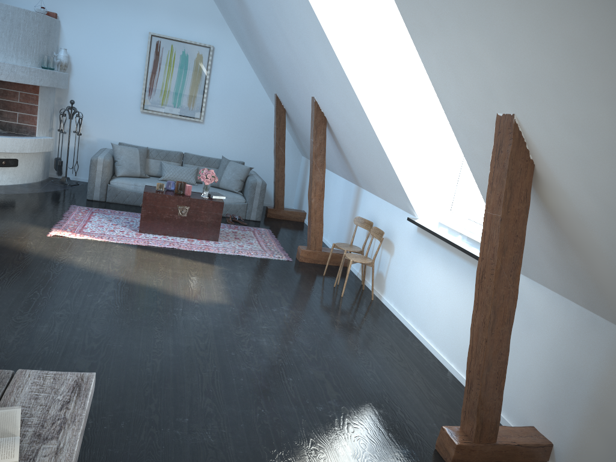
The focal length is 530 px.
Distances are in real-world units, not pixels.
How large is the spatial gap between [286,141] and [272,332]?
5349mm

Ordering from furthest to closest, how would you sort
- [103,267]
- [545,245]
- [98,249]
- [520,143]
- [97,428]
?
[98,249], [103,267], [545,245], [97,428], [520,143]

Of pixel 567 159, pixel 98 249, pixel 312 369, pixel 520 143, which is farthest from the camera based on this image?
pixel 98 249

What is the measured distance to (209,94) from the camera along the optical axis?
8.50 meters

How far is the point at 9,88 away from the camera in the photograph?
7.30m

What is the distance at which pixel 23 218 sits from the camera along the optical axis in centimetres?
589

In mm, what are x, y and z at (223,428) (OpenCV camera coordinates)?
(-451, 1054, 2846)

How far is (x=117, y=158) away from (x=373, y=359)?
5115 millimetres

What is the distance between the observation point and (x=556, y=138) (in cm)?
225

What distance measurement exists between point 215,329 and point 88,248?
2.05 m

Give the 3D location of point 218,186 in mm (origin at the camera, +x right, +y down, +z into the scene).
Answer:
(-1336, -661, 7979)

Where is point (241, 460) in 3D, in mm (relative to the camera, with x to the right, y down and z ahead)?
(-327, 1128, 2622)

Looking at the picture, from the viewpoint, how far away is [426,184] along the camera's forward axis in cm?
478

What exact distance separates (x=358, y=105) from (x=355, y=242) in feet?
6.98

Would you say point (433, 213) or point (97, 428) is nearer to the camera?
point (97, 428)

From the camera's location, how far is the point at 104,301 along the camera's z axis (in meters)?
4.14

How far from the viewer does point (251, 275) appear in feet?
17.7

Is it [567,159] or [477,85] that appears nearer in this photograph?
[567,159]

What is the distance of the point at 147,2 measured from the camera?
794cm

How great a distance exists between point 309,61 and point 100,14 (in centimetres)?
437

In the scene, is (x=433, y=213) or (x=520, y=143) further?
(x=433, y=213)

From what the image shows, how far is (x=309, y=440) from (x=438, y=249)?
7.02 feet

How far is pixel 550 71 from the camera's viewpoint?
2.04 meters
